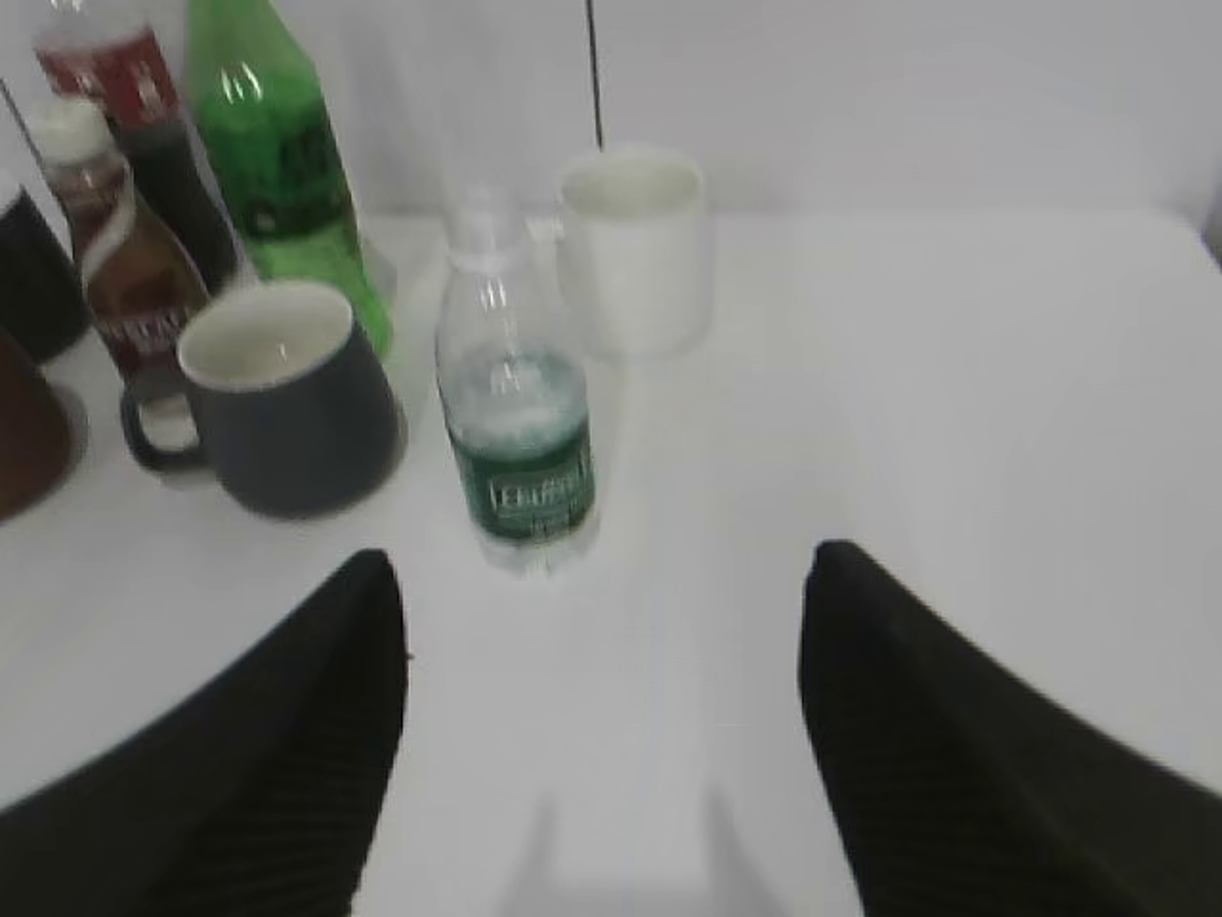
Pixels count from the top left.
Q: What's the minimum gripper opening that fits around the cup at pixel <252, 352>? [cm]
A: 11.9
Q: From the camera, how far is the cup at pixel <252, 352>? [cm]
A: 44.8
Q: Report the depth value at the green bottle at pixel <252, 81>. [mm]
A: 419
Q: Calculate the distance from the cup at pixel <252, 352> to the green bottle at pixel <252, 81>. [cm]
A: 12.2
